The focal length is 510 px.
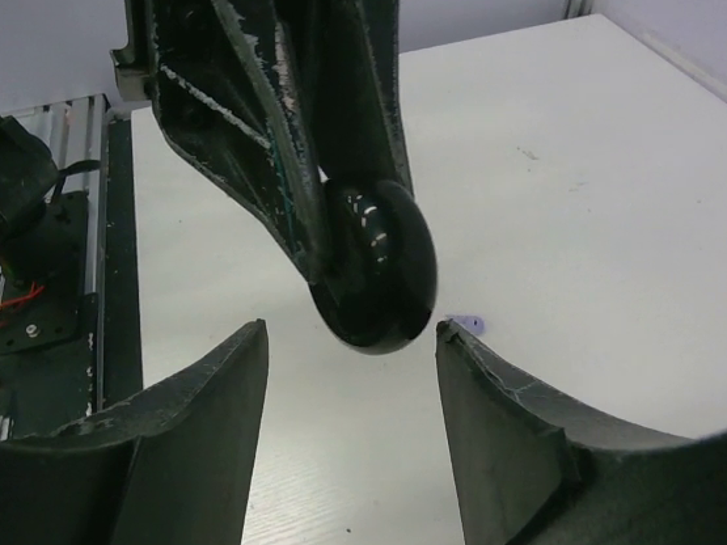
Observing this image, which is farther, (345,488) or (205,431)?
(345,488)

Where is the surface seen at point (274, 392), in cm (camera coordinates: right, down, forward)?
(-7.0, 9.4, 40.0)

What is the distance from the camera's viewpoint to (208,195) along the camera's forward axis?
55.2 centimetres

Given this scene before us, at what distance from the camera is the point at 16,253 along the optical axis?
1.436 feet

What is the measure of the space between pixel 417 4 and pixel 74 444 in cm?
79.2

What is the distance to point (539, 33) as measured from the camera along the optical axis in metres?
0.74

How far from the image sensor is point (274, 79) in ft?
0.40

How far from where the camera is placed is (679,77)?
2.144ft

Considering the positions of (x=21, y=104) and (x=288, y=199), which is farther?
(x=21, y=104)

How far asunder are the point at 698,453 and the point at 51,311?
50.5 centimetres

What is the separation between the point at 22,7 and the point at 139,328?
0.44 meters

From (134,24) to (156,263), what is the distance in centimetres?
37.2

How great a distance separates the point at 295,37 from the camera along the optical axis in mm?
160

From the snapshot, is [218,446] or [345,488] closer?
[218,446]

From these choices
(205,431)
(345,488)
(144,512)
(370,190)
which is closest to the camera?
(144,512)

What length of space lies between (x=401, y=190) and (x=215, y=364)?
2.34 inches

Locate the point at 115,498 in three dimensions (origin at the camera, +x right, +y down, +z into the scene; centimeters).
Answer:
(-2.8, 2.5, 5.6)

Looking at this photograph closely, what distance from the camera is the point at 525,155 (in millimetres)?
569

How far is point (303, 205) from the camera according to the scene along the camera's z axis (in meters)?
0.12

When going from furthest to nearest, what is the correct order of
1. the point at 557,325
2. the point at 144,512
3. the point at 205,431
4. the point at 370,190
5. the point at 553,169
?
the point at 553,169 → the point at 557,325 → the point at 370,190 → the point at 205,431 → the point at 144,512

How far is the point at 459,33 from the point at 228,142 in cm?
73.8

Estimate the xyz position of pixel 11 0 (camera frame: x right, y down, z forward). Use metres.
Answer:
(-0.409, -0.316, 0.584)

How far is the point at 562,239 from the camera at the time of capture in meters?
0.49
